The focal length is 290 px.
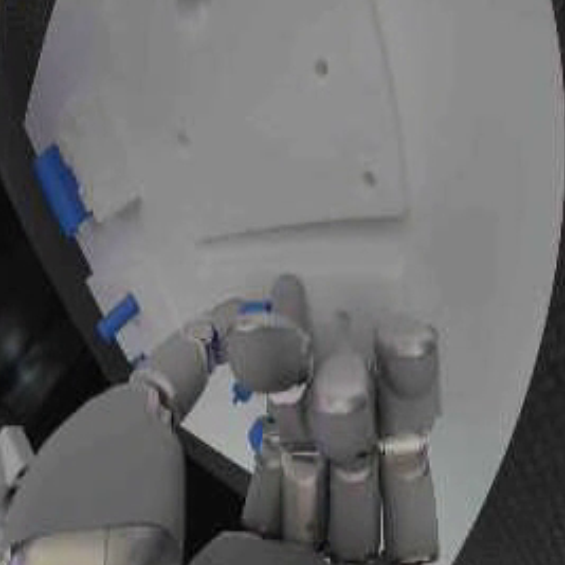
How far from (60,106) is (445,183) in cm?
24.3

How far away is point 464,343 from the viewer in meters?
0.094

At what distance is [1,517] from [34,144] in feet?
0.952

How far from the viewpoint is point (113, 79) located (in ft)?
0.426

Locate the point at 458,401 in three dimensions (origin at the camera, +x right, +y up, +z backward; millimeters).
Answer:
(74, -34, -104)

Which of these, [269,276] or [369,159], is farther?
[269,276]

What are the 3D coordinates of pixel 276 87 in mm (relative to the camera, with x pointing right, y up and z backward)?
(-1, 51, -89)

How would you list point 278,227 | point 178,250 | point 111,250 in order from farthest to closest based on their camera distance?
point 111,250, point 178,250, point 278,227

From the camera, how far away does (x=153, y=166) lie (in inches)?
5.67

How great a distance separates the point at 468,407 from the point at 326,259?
76 mm

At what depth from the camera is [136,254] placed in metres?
0.203

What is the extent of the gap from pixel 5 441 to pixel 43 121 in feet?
0.774

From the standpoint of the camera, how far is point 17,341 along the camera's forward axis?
466 mm

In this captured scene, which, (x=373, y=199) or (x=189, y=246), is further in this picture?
(x=189, y=246)

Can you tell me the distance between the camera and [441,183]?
0.081m

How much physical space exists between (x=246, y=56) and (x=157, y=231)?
11.2 cm

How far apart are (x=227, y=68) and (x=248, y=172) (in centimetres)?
3.2

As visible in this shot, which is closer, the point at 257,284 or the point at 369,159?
the point at 369,159

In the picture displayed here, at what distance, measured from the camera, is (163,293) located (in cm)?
19.8

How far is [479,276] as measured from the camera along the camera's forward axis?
0.084m

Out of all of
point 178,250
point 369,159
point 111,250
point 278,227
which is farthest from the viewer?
point 111,250

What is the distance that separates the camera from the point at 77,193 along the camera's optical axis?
186 mm

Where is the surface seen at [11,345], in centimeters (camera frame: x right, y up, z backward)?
(-60.8, -7.8, -45.5)
